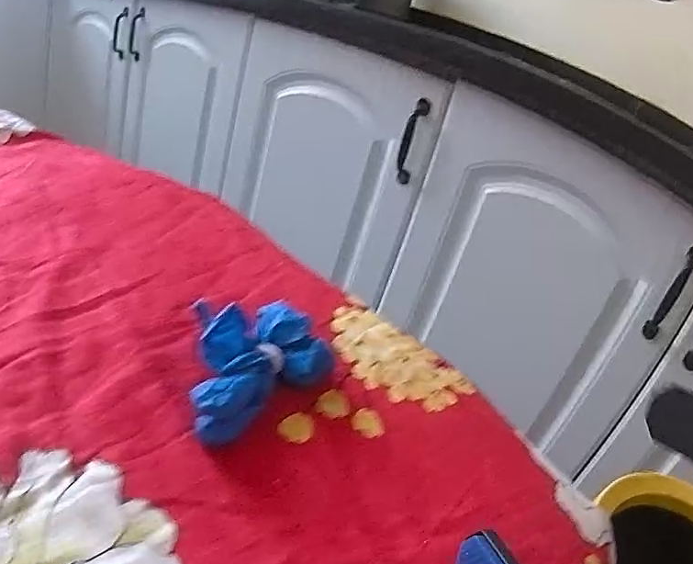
Tell me the depth offset from the crumpled blue bag near [256, 367] to the point at [42, 181].
A) 26.2 cm
B) 13.8 cm
Answer: B
What's the distance from my viewpoint to the point at [659, 369]?
A) 641.8 cm
B) 133.3 cm
C) 292.5 cm
D) 60.8 cm
Answer: D
How far is the table near [54, 248] located from the crumpled blue bag near [256, 367]?
A) 17.1 cm
B) 32.4 cm
C) 116.7 cm
D) 61.5 cm
Answer: A
